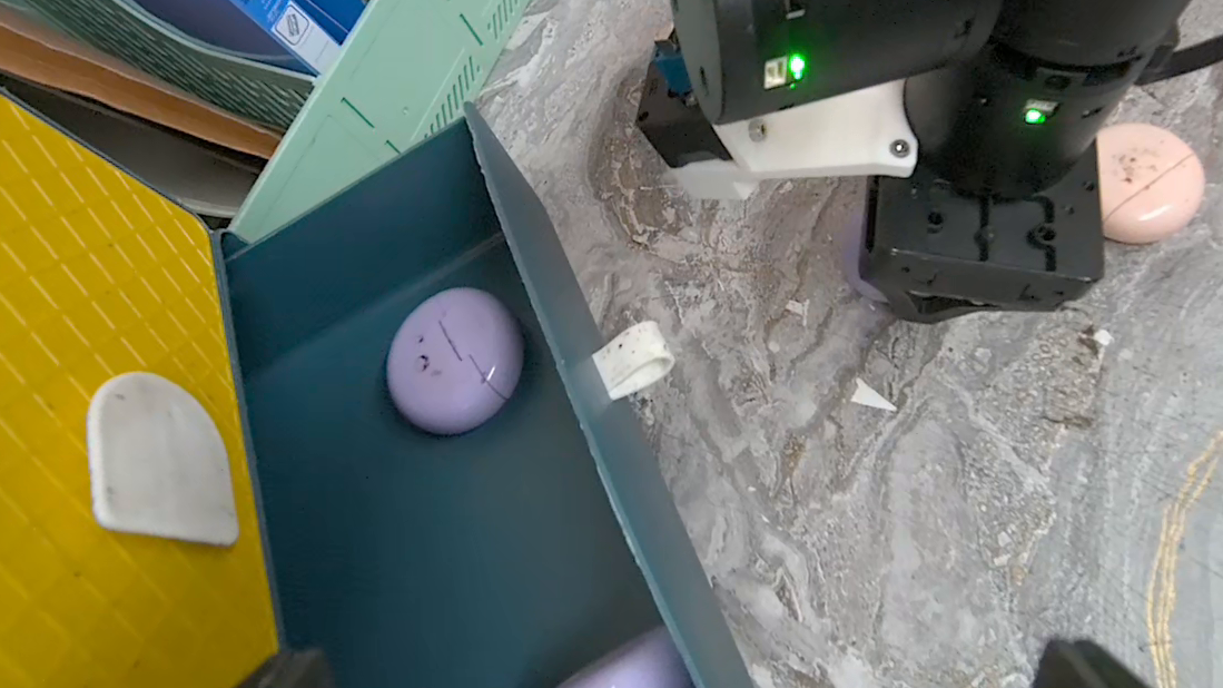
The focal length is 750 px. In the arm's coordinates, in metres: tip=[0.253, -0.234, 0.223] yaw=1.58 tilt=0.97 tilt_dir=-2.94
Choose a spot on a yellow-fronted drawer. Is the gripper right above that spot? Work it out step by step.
Yellow-fronted drawer: pixel (95, 282)
Where the gripper would land: (841, 660)
Error right in the image ≈ -0.147 m
Error up in the image ≈ 0.076 m
Image right, in the arm's axes = (cos(yaw), sin(yaw)) = (cos(1.58), sin(1.58)) = (-0.009, 1.000)
Image up, in the arm's axes = (-sin(yaw), cos(yaw)) = (-1.000, -0.009)
Move = error right × image right + error up × image up = -0.147 × (-0.009, 1.000) + 0.076 × (-1.000, -0.009) = (-0.075, -0.148) m
New position = tip + move = (0.253, -0.234) + (-0.075, -0.148) = (0.178, -0.382) m
Length of the move = √((-0.075)² + (-0.148)²) = 0.166 m
Lined up (within 0.02 m)? 0.166 ≥ 0.02, so no
